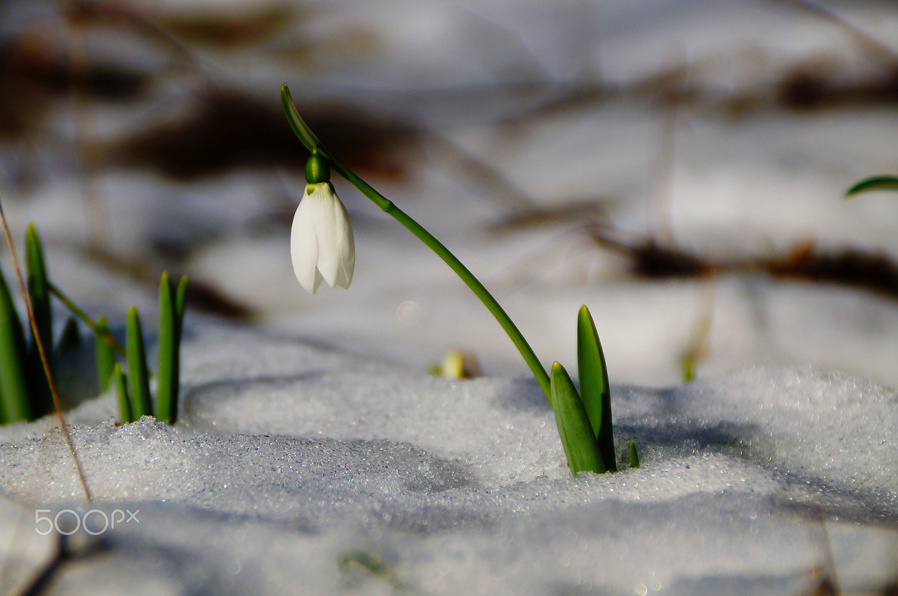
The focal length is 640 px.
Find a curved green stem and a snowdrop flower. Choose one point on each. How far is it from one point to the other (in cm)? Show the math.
Curved green stem: pixel (424, 237), depth ≈ 12.0 cm
Snowdrop flower: pixel (321, 232), depth ≈ 11.7 cm
Gap in the image plane ≈ 1.9 cm
Depth gap = 12.0 - 11.7 = 0.3 cm
Straight-line distance = √(gap in the image plane² + depth gap²) = √(1.9² + 0.3²) = 1.9 cm
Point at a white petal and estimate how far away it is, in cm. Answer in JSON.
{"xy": [333, 237], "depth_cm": 11.7}
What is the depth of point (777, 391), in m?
0.16
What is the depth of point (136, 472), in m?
0.12
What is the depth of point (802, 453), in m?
0.14
